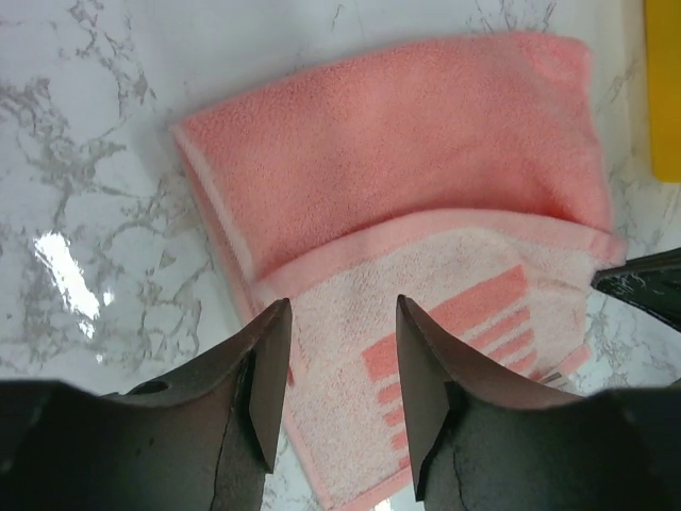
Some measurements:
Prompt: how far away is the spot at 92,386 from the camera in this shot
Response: The spot at 92,386 has a depth from the camera of 7.4 inches.

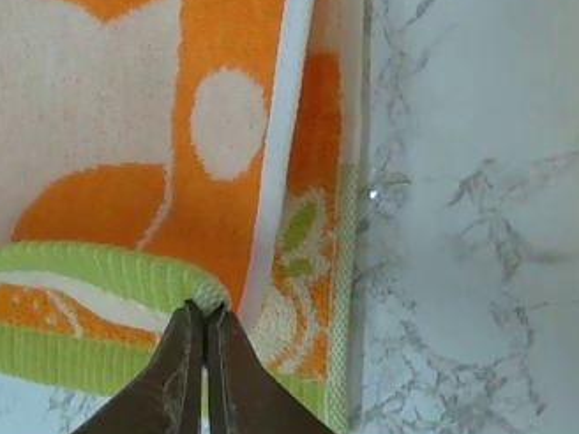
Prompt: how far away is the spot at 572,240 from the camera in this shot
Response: The spot at 572,240 has a depth from the camera of 6.5 inches.

